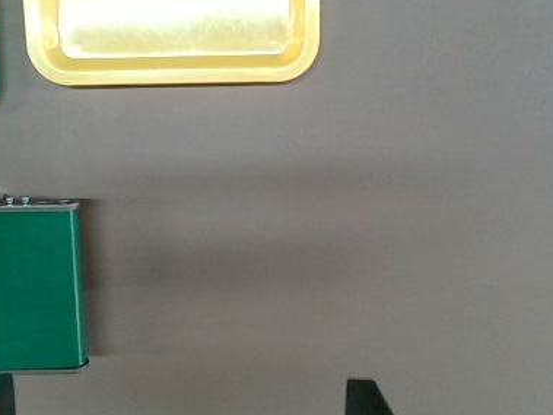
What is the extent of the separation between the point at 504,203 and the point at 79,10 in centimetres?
46.0

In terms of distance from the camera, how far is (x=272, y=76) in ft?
1.699

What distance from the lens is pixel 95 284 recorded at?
565 mm

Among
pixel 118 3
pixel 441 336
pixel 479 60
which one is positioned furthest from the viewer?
pixel 441 336

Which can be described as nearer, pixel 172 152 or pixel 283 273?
pixel 172 152

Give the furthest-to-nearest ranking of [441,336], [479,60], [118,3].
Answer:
[441,336]
[479,60]
[118,3]

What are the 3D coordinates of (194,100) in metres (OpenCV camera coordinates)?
(-0.079, -0.103, 0.536)

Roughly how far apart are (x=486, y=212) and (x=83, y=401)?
0.464 m

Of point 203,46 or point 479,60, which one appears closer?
point 203,46

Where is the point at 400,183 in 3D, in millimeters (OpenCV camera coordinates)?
(123, -25, 579)

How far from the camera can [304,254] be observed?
58.4cm

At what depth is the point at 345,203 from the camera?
0.577 meters

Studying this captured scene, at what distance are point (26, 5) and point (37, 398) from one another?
0.400 m

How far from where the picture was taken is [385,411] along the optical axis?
0.431ft

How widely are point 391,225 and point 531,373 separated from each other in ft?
0.764

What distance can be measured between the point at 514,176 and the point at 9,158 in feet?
1.651

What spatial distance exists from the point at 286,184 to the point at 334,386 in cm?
22.7

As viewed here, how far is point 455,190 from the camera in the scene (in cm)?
58.8

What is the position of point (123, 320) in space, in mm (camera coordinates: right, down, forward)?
(-159, 117, 577)

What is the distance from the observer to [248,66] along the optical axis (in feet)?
1.703

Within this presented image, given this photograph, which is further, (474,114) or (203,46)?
(474,114)

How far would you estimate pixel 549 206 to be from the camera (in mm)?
603

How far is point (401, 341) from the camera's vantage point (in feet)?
2.026
